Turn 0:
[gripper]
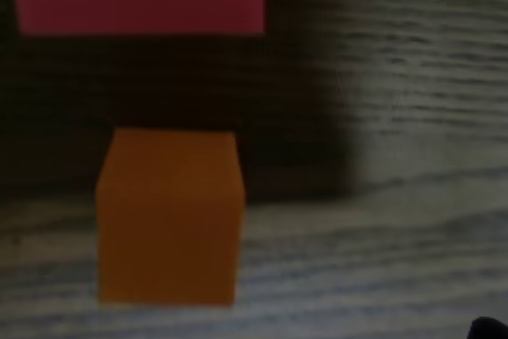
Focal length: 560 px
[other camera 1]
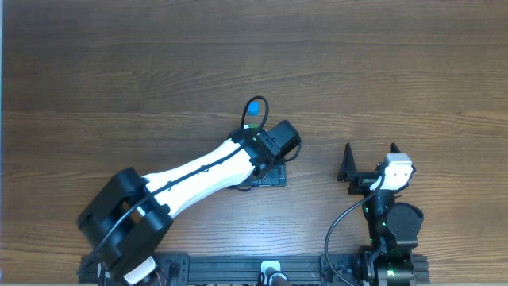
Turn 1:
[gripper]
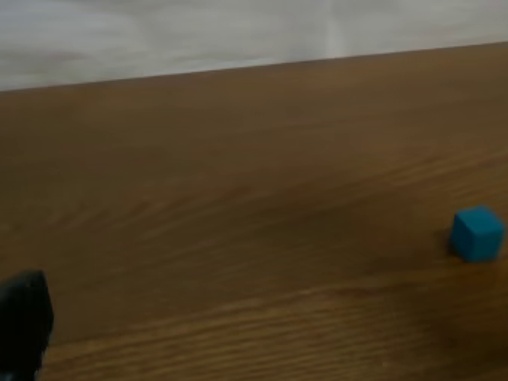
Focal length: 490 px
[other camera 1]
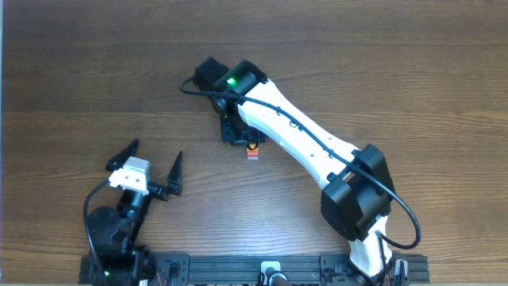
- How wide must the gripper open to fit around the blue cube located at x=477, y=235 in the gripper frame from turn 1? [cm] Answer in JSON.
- {"estimate_cm": 3.8}
